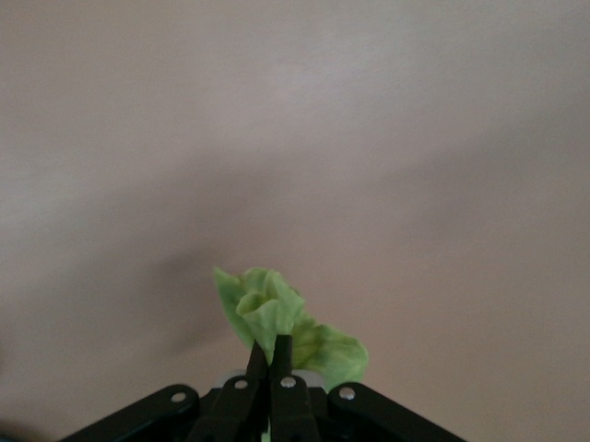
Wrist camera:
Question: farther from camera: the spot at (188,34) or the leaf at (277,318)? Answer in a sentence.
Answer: Comparing the leaf at (277,318) and the spot at (188,34), the more distant object is the spot at (188,34).

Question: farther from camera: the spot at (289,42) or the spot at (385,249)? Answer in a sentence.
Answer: Comparing the spot at (385,249) and the spot at (289,42), the more distant object is the spot at (385,249).

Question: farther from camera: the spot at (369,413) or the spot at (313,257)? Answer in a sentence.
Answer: Comparing the spot at (313,257) and the spot at (369,413), the more distant object is the spot at (313,257).

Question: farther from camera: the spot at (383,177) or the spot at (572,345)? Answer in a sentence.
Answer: Comparing the spot at (572,345) and the spot at (383,177), the more distant object is the spot at (572,345).

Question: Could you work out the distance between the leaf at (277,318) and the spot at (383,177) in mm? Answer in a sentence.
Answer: From the leaf at (277,318) to the spot at (383,177) it is 274mm.

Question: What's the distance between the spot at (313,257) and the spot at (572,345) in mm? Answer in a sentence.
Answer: The distance of the spot at (313,257) from the spot at (572,345) is about 365mm.

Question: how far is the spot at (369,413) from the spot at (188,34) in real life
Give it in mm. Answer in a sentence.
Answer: The direct distance between the spot at (188,34) and the spot at (369,413) works out to 367mm.

